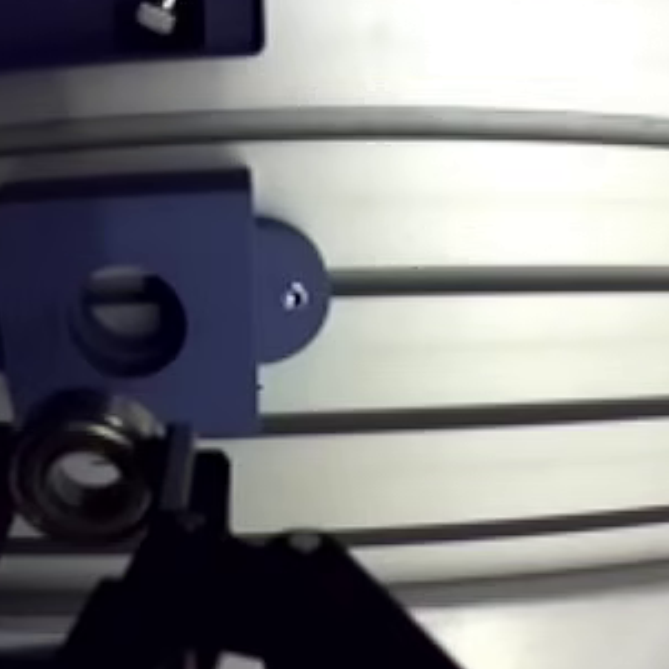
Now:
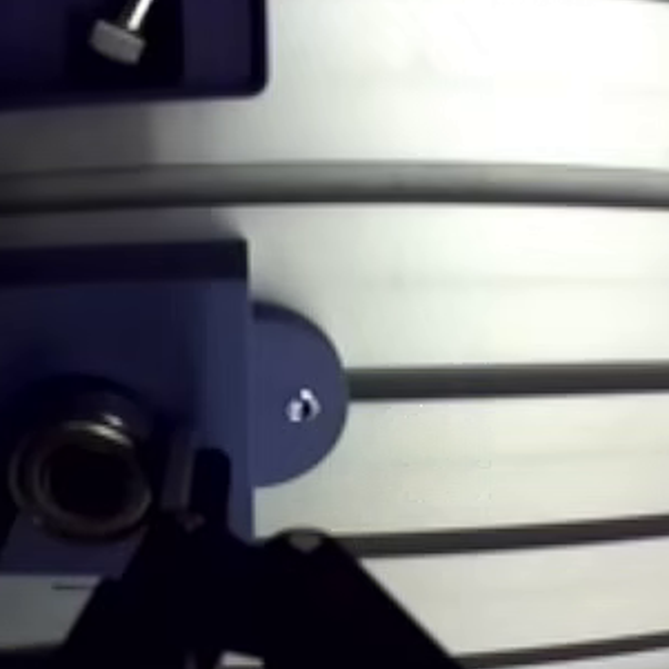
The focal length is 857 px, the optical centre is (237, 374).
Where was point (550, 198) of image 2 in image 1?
[487, 135]
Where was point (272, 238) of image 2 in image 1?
[270, 167]
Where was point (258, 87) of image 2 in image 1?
[257, 51]
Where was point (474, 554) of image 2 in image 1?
[441, 431]
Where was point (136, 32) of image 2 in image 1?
[170, 10]
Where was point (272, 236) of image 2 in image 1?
[270, 165]
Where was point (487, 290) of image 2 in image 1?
[439, 206]
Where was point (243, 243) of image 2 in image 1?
[247, 170]
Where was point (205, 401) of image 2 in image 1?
[221, 286]
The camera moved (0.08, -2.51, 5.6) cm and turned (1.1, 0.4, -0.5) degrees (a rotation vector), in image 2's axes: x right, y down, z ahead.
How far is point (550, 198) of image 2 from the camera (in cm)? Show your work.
Same point in image 1: (487, 135)
Lens distortion: too large to triangulate
Depth ≈ 18.7 cm
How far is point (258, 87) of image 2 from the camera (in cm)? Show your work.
Same point in image 1: (257, 51)
Lens distortion: too large to triangulate
Depth ≈ 14.3 cm
